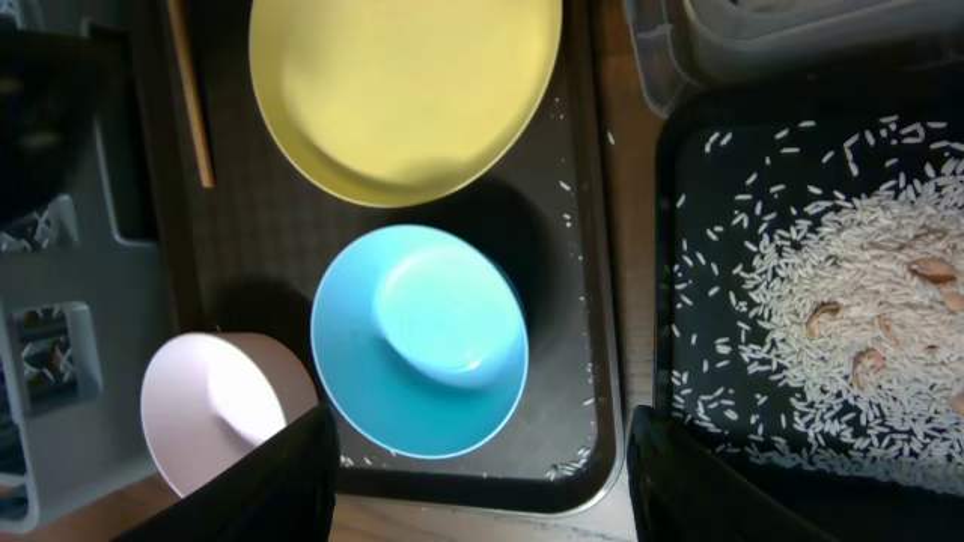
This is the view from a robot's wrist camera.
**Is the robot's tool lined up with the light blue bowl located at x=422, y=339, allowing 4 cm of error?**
No.

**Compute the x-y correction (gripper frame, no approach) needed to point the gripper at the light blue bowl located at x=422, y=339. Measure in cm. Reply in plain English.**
The gripper should go 3.4 cm left and 8.8 cm down.

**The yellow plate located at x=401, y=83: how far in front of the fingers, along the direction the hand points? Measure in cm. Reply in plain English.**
22.2 cm along the approach axis.

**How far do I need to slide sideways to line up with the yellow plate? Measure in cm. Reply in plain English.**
Estimate: 4.4 cm left.

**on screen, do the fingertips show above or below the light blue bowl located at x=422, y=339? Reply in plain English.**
The fingertips appear below the light blue bowl located at x=422, y=339 in the 2D image.

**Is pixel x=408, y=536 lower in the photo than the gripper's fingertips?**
Yes.

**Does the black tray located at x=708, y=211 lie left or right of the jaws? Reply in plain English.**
It's right for the black tray.

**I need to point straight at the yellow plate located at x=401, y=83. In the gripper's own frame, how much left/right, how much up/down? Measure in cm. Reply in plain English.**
In the gripper's own frame, pointing the fingers straight at the yellow plate located at x=401, y=83 calls for a shift of 4.4 cm left and 5.2 cm up.

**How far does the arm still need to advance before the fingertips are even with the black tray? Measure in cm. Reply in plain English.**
The black tray is 15.6 cm ahead.

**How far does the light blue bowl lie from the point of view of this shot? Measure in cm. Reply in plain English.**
29.2 cm from the camera.

